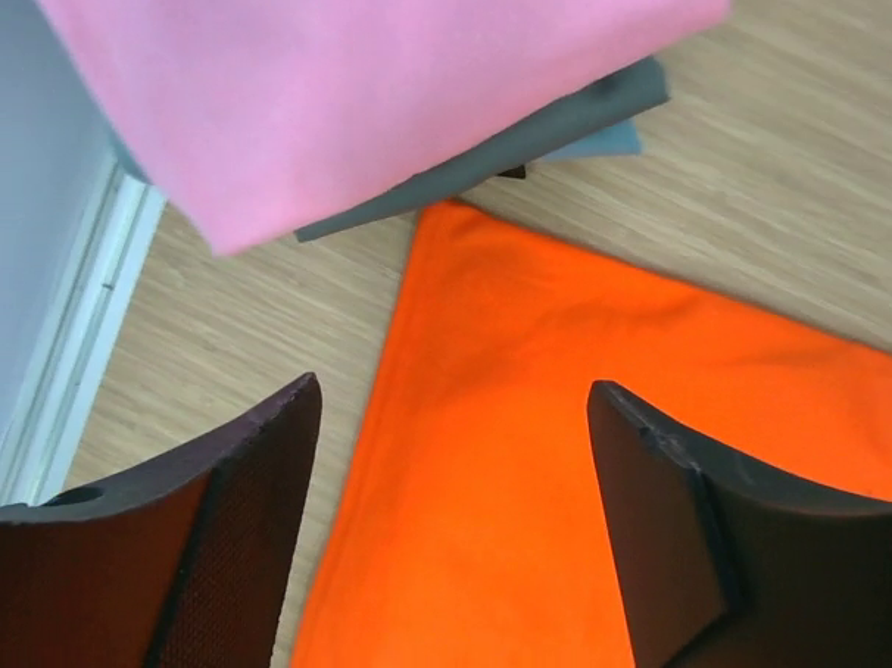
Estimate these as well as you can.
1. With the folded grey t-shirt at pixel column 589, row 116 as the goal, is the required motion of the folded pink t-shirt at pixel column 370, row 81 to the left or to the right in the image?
right
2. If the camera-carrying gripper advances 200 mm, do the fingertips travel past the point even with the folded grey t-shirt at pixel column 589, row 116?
yep
